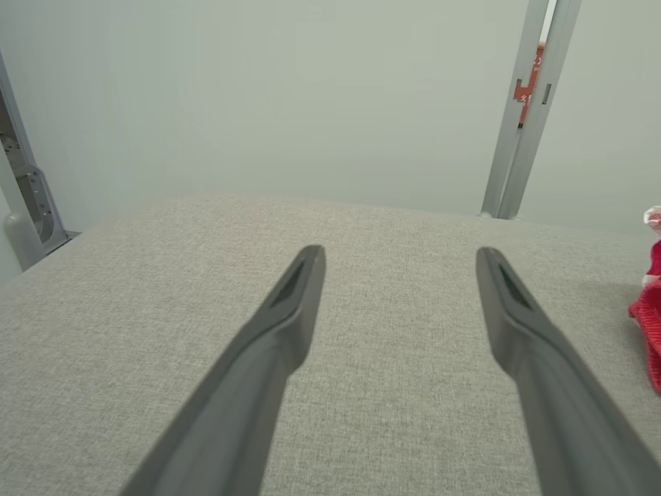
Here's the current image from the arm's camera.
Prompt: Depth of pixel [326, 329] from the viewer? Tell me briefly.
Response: From the viewpoint of this photo, pixel [326, 329] is 277 mm away.

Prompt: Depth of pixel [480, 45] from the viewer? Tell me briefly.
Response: From the viewpoint of this photo, pixel [480, 45] is 595 mm away.

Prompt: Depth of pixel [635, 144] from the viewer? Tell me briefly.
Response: From the viewpoint of this photo, pixel [635, 144] is 612 mm away.

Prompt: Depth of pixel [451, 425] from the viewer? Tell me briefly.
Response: From the viewpoint of this photo, pixel [451, 425] is 213 mm away.

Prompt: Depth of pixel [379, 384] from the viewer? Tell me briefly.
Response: From the viewpoint of this photo, pixel [379, 384] is 238 mm away.

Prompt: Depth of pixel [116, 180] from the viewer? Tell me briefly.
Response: From the viewpoint of this photo, pixel [116, 180] is 886 mm away.

